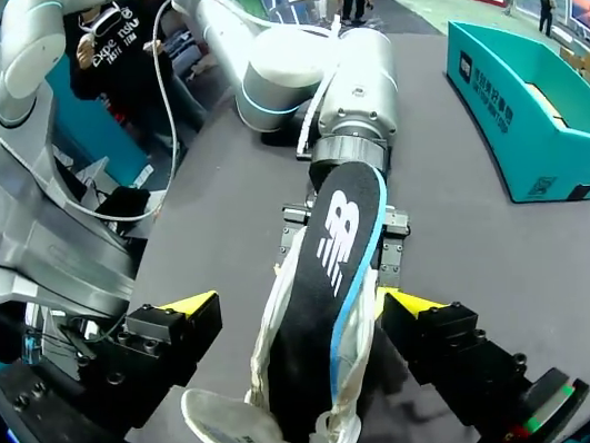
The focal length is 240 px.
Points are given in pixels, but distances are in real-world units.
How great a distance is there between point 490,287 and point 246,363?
299mm

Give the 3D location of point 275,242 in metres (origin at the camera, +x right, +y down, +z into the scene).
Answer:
(-0.027, 0.027, 0.312)

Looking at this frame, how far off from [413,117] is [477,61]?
168 mm

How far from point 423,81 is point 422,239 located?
0.380 metres

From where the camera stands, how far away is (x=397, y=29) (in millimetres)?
2406

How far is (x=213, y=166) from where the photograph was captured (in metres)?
0.441

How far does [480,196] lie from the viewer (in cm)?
24.5

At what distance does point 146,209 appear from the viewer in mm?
816

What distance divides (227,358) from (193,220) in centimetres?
23.5

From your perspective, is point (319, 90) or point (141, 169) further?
point (141, 169)

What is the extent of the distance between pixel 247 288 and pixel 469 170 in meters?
0.353

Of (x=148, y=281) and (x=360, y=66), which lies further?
(x=148, y=281)

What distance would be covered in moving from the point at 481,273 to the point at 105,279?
2.768ft

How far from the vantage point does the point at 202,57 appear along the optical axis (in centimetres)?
364.0

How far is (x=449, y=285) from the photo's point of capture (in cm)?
21.4

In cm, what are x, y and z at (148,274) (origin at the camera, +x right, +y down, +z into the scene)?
(-26.5, 9.8, 36.0)

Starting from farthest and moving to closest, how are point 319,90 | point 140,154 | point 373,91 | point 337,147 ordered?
1. point 140,154
2. point 319,90
3. point 373,91
4. point 337,147

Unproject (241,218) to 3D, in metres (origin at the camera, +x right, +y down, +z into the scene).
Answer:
(-0.081, -0.004, 0.350)

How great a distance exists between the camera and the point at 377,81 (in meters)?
0.230

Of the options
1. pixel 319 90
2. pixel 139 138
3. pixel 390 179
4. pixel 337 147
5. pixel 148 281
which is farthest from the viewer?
pixel 139 138

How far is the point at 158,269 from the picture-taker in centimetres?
35.8

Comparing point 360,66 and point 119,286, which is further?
point 119,286

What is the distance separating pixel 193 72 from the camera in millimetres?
3419
